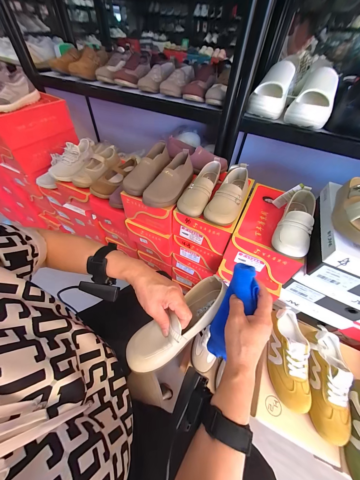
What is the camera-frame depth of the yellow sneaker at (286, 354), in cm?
47.1
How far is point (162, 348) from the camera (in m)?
0.304
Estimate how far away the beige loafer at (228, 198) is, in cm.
52.7
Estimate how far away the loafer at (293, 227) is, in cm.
46.7
